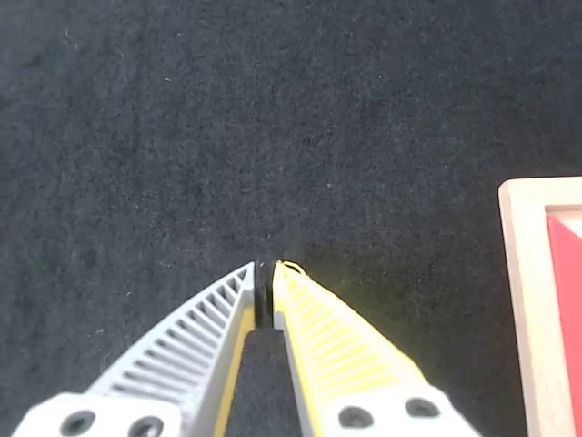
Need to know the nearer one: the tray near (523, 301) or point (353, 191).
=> the tray near (523, 301)
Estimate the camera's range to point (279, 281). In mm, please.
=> 126 mm
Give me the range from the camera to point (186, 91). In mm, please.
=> 177 mm
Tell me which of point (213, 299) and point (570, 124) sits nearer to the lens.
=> point (213, 299)
